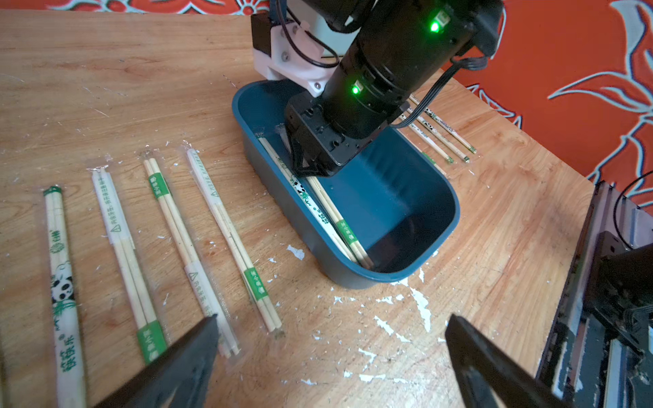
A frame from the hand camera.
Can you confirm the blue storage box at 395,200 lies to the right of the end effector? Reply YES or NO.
YES.

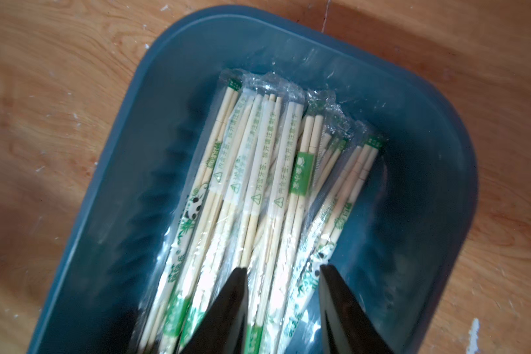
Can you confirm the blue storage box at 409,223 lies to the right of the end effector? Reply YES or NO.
YES.

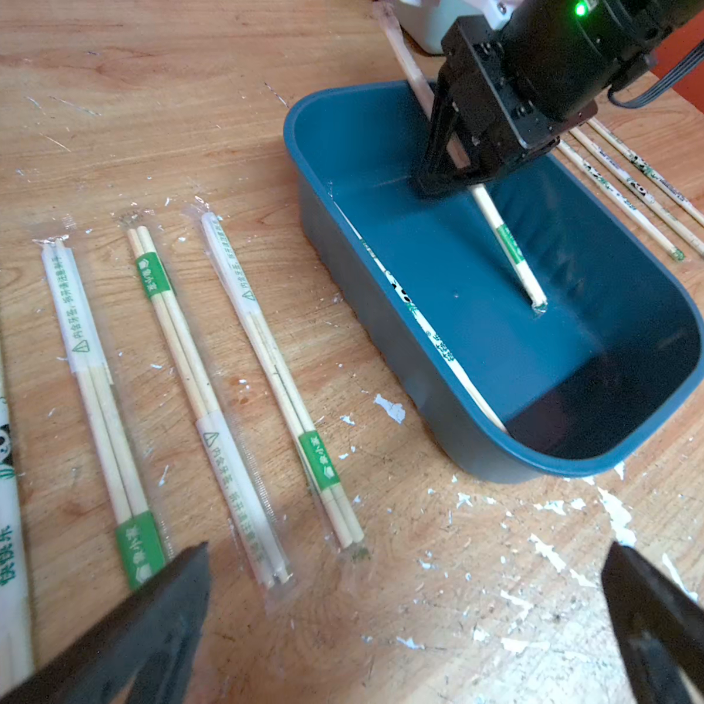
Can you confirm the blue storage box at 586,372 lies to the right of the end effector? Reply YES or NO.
YES.

